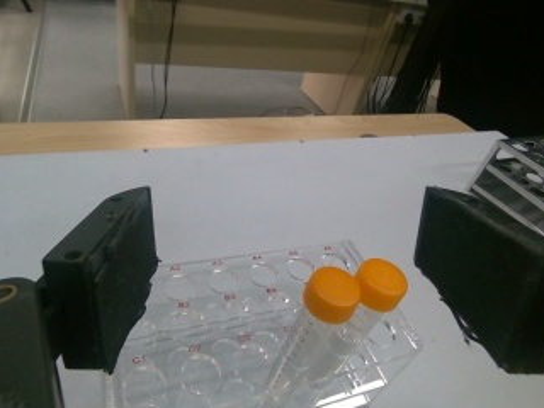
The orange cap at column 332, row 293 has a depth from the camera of 14.3 cm.
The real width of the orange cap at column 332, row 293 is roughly 2.0 cm.
